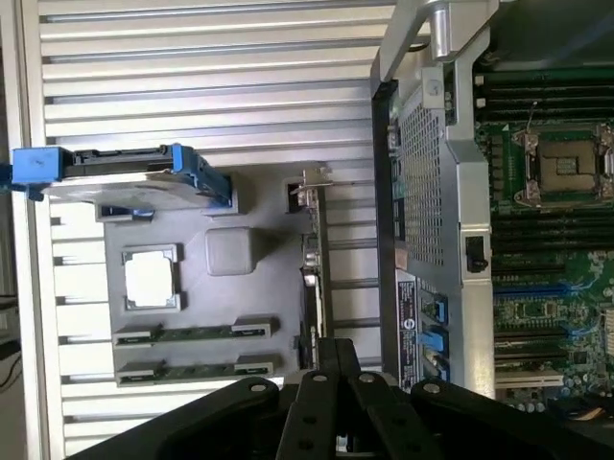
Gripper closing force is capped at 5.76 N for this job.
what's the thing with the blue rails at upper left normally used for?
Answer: It's a hard drive, used to store a computer's data and files.
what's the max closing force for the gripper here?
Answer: 5.76 N
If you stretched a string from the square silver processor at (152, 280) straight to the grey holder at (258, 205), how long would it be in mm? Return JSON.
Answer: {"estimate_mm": 122}
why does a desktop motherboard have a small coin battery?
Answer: It keeps the clock running and the firmware settings saved while the computer is unplugged.
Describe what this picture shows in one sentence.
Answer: A black gripper hangs over a ribbed metal bench where a grey tray holds computer parts, next to an open computer case with a green motherboard inside.
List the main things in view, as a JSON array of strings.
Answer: ["hard drive with blue rails", "silver processor", "grey rounded square block", "two green memory sticks", "upright expansion card", "grey parts tray", "open computer case", "green motherboard", "black gripper", "ribbed metal bench"]
